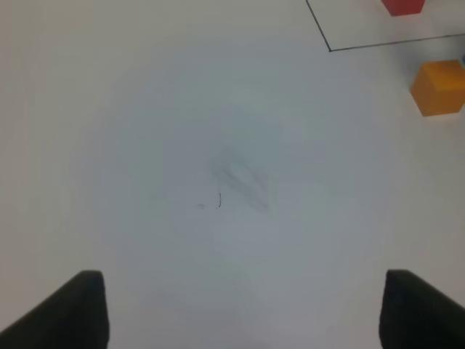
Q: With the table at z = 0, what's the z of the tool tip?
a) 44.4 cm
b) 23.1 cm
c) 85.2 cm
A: b
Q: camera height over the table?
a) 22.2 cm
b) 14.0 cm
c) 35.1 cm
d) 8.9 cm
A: c
